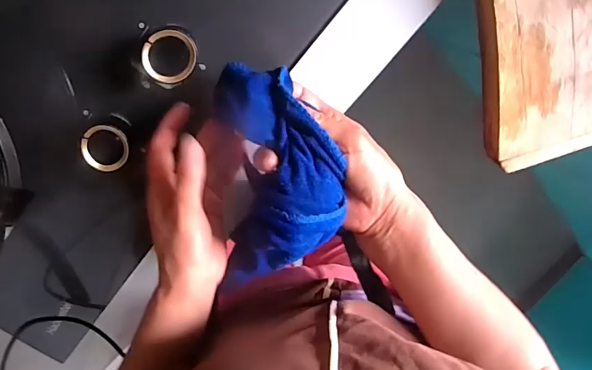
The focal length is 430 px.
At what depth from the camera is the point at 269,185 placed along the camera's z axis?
291 mm

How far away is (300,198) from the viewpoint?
288mm

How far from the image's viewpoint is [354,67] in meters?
0.376

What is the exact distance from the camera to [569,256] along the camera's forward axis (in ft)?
4.627

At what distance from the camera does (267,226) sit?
299mm

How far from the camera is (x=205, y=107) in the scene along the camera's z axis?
35.1 cm

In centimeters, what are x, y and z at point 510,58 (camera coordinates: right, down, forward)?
(19.7, -11.1, 34.5)

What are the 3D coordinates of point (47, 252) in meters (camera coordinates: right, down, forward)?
(-0.355, 0.100, 0.547)

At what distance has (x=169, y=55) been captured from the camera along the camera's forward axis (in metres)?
0.303

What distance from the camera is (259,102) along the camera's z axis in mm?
293

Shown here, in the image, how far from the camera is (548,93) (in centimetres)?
37.0

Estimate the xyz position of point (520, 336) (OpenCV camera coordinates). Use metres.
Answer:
(0.182, 0.118, 0.296)
